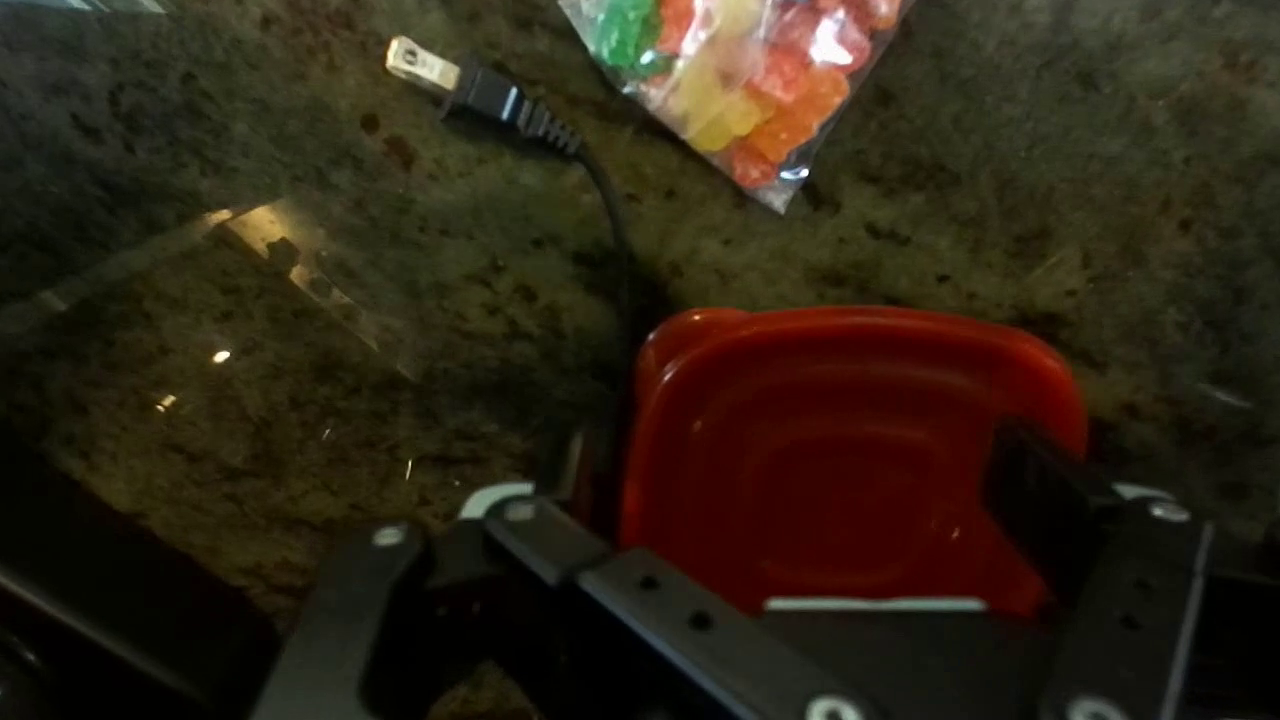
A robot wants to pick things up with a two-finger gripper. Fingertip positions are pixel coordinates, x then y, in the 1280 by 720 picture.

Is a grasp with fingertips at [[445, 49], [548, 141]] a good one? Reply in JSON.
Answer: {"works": false, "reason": "too_narrow"}

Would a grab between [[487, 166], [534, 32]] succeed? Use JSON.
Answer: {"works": true}

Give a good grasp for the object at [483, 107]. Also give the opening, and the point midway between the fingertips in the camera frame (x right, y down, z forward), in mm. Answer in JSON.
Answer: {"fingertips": [[474, 155], [523, 33]], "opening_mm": 37, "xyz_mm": [-42, -75, 207]}

